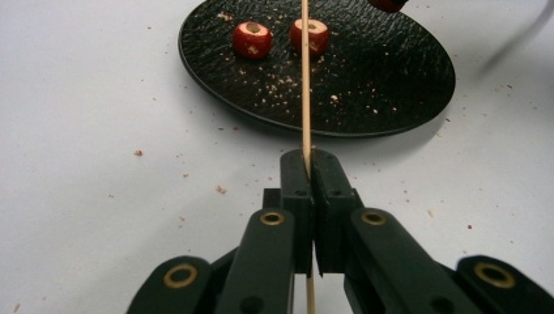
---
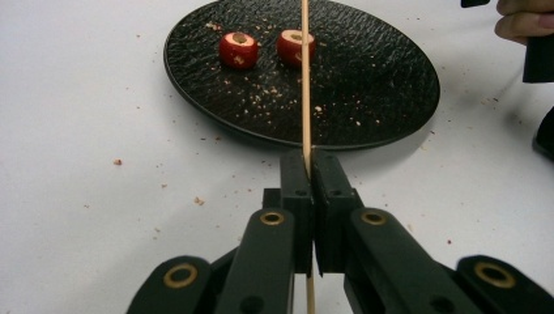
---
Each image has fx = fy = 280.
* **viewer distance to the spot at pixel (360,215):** 7.1 cm.
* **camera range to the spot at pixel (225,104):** 17.8 cm.
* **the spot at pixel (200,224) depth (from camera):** 14.4 cm.
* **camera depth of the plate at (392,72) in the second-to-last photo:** 22.2 cm.
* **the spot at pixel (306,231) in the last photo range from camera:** 7.9 cm.
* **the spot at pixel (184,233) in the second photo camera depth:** 14.1 cm.
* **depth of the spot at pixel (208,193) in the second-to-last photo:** 15.2 cm.
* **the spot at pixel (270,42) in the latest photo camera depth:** 24.9 cm.
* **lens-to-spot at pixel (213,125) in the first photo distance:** 18.3 cm.
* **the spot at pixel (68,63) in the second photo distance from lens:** 21.6 cm.
